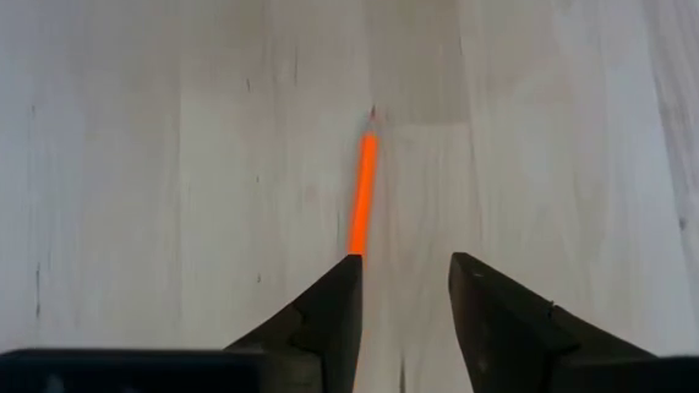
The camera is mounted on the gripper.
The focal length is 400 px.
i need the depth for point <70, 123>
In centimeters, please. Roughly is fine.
19cm.
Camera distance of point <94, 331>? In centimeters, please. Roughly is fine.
18cm.
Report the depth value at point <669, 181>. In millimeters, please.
187mm.
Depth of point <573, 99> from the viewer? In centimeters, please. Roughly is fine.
19cm.
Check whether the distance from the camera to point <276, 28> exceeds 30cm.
No.
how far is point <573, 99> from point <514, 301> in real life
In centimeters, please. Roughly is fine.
16cm.
